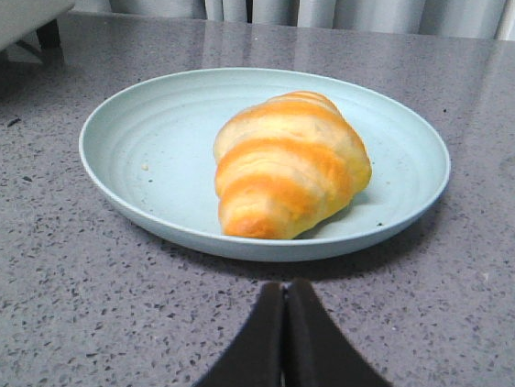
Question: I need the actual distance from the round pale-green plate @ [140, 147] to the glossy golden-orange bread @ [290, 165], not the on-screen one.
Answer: ~11.1 centimeters

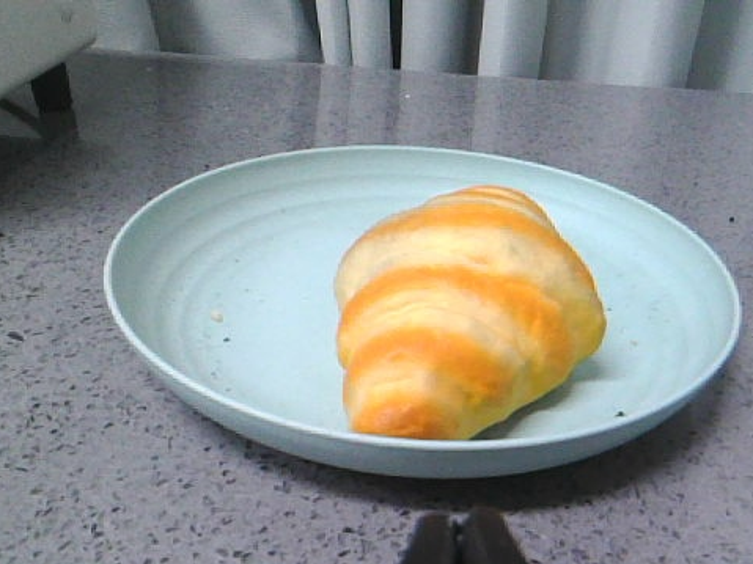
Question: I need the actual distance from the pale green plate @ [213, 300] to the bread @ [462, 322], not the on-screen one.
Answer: ~10.4 centimeters

